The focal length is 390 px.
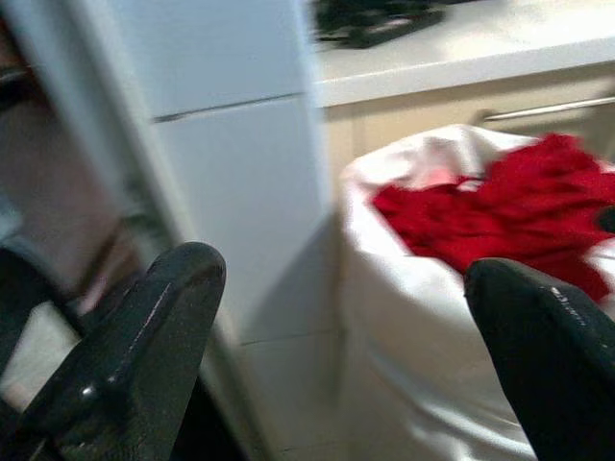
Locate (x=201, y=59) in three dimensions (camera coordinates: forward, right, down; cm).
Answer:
(26.9, -7.6, -11.9)

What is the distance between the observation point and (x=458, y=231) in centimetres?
36.5

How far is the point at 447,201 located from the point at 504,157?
114 millimetres

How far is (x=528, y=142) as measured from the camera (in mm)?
468

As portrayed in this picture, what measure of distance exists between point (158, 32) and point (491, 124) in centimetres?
46.3

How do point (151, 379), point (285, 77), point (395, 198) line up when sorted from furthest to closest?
1. point (395, 198)
2. point (285, 77)
3. point (151, 379)

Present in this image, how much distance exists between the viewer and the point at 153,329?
2.57 inches

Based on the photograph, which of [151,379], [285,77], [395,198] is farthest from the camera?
[395,198]

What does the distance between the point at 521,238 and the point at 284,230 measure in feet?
0.71

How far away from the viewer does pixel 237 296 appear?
41.0 centimetres

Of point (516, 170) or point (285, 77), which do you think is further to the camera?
point (516, 170)

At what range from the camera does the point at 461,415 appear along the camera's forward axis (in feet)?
0.90

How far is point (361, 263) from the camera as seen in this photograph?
13.99 inches

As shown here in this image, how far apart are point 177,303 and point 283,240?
0.970 ft

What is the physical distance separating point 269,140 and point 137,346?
262 mm

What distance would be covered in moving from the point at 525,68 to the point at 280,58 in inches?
15.55

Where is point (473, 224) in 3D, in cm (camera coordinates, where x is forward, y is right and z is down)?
(37.5, 15.6, -0.7)

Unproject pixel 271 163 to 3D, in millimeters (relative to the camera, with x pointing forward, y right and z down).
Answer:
(320, -32, -55)

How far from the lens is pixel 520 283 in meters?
0.08

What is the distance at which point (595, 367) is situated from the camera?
0.06m

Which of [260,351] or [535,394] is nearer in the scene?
[535,394]

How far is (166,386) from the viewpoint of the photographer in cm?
6.9
